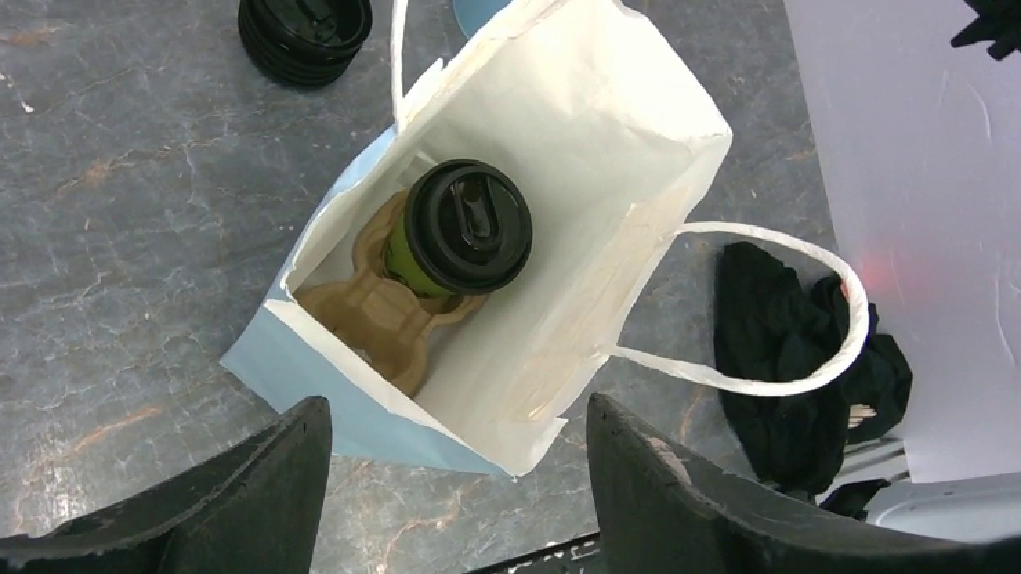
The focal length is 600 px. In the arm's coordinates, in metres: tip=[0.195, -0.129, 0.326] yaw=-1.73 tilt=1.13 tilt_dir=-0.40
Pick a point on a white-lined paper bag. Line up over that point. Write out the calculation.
White-lined paper bag: at (565, 100)
Going straight down, the gripper lands at: (269, 436)
Gap right in the image ≈ 0.123 m
Gap up in the image ≈ 0.182 m
Image right, in the arm's axes = (cos(yaw), sin(yaw)) = (cos(-1.73), sin(-1.73)) = (-0.159, -0.987)
Image up, in the arm's axes = (-sin(yaw), cos(yaw)) = (0.987, -0.159)
Move = gap right × image right + gap up × image up = 0.123 × (-0.159, -0.987) + 0.182 × (0.987, -0.159) = (0.160, -0.150) m
Target = tip + move = (0.195, -0.129) + (0.160, -0.150) = (0.355, -0.279) m
Distance to move = √(0.160² + (-0.150)²) = 0.219 m
Lined up before the move (within 0.02 m)? 0.219 ≥ 0.02, so no
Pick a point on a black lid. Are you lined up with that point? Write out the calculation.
Black lid: at (469, 217)
Going straight down, the gripper lands at: (269, 436)
Gap right in the image ≈ 0.095 m
Gap up in the image ≈ 0.133 m
Image right, in the arm's axes = (cos(yaw), sin(yaw)) = (cos(-1.73), sin(-1.73)) = (-0.159, -0.987)
Image up, in the arm's axes = (-sin(yaw), cos(yaw)) = (0.987, -0.159)
Move = gap right × image right + gap up × image up = 0.095 × (-0.159, -0.987) + 0.133 × (0.987, -0.159) = (0.116, -0.115) m
Target = tip + move = (0.195, -0.129) + (0.116, -0.115) = (0.311, -0.244) m
Distance to move = √(0.116² + (-0.115)²) = 0.163 m
Lined up (within 0.02 m)? 0.163 ≥ 0.02, so no
